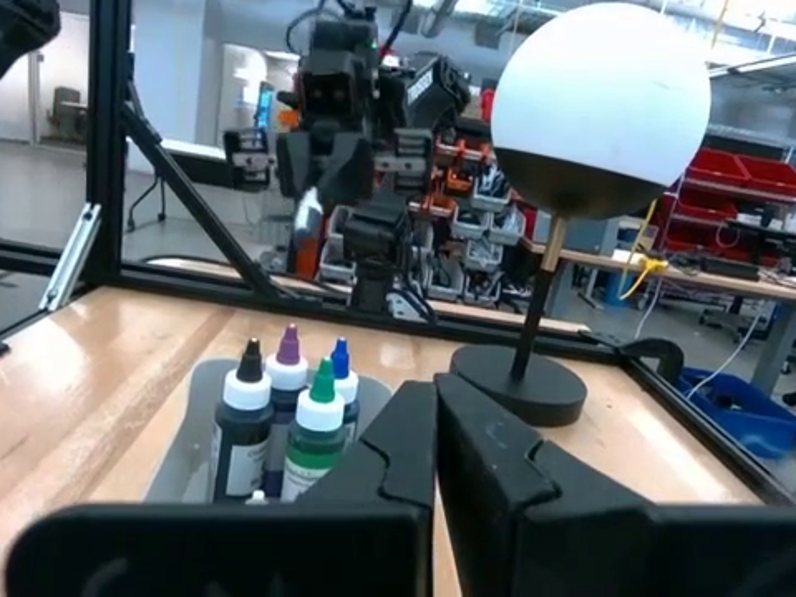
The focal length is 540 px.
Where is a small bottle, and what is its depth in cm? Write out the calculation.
Pixel: (317, 430)
Edge pixels: (290, 426), (344, 435)
Size in the image = sqrt((344 - 290)**2 + (435 - 426)**2) = 55 px
Actual size ~ 3.2 cm
Distance from the camera = focal length * actual size / size in the image = 540 * 3.2 / 55 = 31.4 cm
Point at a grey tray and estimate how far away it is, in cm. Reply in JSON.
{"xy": [181, 480], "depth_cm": 33.8}
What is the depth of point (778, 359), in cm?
272.4
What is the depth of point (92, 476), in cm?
36.1
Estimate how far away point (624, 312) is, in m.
3.684
